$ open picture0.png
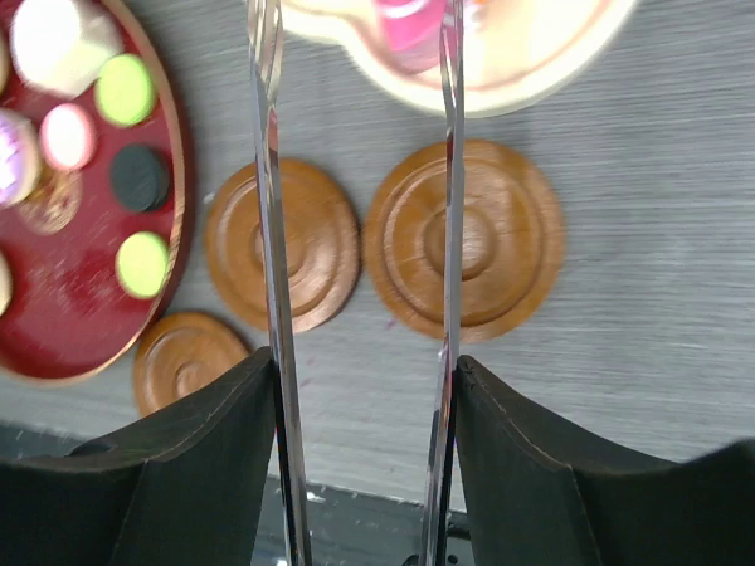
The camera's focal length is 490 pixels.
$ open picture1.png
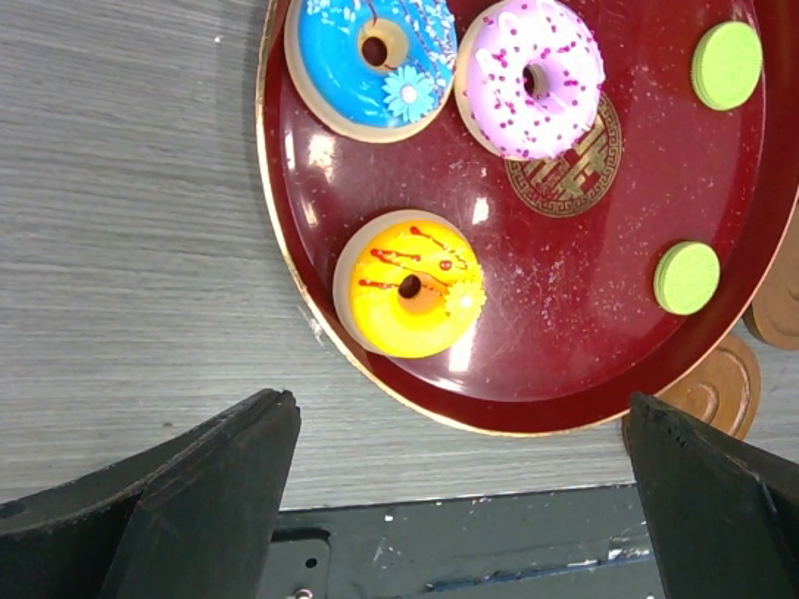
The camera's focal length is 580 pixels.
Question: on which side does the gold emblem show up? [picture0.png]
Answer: Left

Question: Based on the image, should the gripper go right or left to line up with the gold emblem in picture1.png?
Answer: Right

